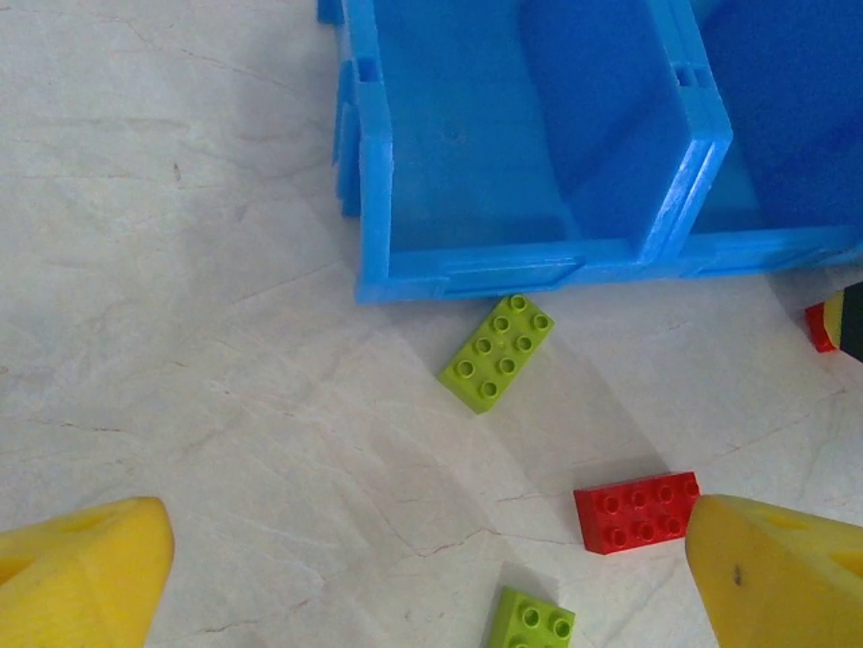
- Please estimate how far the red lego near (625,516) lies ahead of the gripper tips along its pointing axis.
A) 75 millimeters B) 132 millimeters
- B
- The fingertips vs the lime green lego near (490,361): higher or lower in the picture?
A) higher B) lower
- B
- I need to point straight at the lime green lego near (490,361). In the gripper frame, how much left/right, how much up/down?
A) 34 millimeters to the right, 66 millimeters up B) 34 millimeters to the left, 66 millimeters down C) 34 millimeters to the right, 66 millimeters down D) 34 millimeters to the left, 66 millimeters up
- C
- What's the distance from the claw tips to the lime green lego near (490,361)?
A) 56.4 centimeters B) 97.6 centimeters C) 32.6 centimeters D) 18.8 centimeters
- D
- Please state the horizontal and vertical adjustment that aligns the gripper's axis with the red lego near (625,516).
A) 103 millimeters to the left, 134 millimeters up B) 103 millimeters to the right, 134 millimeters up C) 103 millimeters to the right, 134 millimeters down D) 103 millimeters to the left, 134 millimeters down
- C
